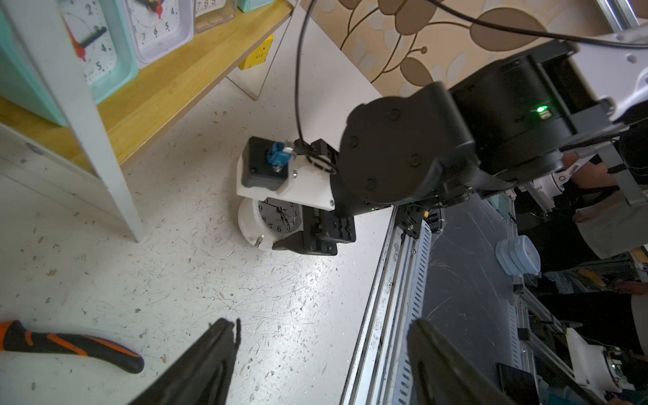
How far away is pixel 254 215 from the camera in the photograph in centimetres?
27.7

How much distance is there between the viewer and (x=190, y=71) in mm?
184

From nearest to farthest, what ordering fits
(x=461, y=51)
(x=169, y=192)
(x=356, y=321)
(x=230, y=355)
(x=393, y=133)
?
(x=230, y=355) < (x=393, y=133) < (x=169, y=192) < (x=356, y=321) < (x=461, y=51)

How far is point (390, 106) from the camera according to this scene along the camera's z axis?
13.4 cm

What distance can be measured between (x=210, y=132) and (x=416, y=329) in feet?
1.193

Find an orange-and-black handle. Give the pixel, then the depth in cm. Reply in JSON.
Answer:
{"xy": [70, 345], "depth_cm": 19.8}

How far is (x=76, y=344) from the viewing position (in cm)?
19.9

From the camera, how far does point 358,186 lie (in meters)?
0.146

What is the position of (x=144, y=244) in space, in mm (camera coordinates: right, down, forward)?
(-206, 45, 261)

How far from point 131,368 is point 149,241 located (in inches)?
4.63

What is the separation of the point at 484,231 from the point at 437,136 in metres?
0.749

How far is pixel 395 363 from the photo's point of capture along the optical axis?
378 millimetres

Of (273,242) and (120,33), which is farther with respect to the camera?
(273,242)

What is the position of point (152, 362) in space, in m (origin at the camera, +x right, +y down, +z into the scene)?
(-0.176, 0.154, 0.232)

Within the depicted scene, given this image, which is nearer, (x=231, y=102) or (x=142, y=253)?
(x=142, y=253)

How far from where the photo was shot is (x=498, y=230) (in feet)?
2.523

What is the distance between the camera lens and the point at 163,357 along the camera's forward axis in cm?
23.7

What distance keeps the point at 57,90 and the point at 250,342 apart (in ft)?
0.946
